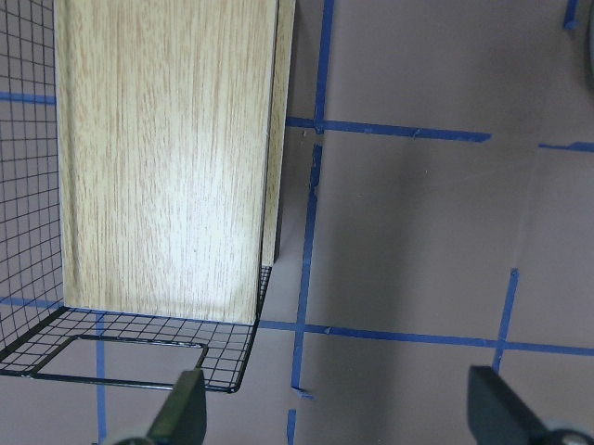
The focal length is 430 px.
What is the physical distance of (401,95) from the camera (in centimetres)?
45.5

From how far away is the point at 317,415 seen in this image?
0.543m

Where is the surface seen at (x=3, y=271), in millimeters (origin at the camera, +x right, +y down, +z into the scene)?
(-356, 59, 511)

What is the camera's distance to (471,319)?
0.509 metres

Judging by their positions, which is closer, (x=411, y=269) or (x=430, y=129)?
(x=430, y=129)

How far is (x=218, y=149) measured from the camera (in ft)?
1.137

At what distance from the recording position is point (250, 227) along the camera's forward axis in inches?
14.96

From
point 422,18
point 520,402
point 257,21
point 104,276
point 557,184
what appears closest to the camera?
point 520,402

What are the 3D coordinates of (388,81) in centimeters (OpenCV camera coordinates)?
(9.2, -14.8, 45.2)

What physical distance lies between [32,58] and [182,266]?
29.5 centimetres

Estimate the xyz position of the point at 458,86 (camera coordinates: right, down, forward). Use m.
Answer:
(0.165, -0.142, 0.452)

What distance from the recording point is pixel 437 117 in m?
0.459

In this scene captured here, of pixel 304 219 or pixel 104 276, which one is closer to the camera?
pixel 104 276

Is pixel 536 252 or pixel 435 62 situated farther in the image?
pixel 536 252

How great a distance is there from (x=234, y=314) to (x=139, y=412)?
10.12 inches

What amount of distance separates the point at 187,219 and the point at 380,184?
0.224m

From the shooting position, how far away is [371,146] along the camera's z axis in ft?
1.532

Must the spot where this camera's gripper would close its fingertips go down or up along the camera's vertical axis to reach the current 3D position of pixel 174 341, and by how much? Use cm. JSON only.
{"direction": "down", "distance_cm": 7.2}

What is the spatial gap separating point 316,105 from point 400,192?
5.22 inches

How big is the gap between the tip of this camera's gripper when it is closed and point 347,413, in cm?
42.5

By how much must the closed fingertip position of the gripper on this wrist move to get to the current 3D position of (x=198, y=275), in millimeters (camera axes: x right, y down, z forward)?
(-101, -12, 211)

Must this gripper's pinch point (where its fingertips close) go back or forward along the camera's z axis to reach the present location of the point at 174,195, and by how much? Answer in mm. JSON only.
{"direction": "forward", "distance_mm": 178}

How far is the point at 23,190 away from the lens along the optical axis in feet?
1.597

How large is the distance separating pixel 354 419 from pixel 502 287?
9.65 inches

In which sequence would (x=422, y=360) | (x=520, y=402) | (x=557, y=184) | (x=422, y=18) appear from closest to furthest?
(x=520, y=402), (x=422, y=18), (x=557, y=184), (x=422, y=360)

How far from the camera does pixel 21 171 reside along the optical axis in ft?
1.583

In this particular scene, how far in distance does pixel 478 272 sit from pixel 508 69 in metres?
0.224
